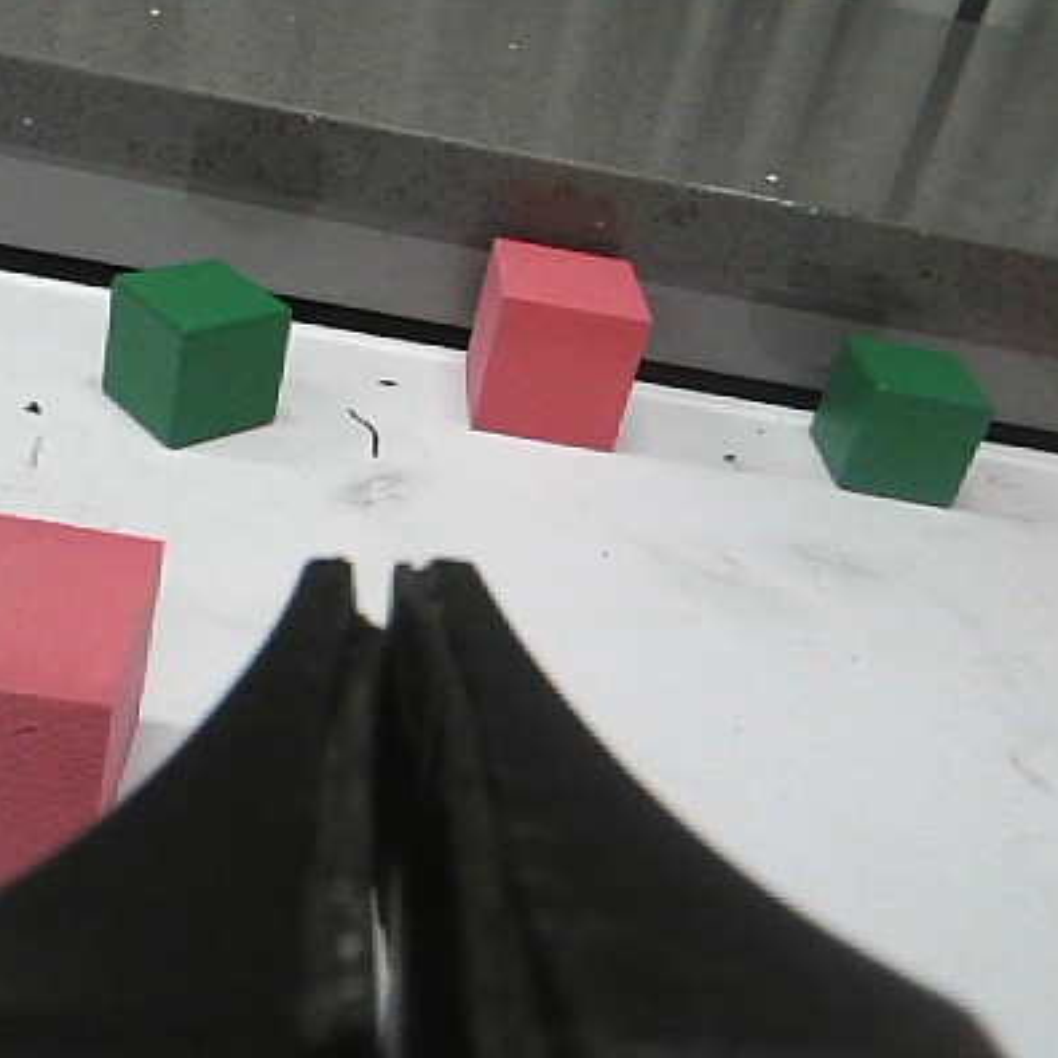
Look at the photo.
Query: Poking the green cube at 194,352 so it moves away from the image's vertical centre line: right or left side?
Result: right
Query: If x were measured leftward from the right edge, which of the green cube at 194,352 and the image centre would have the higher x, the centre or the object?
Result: the object
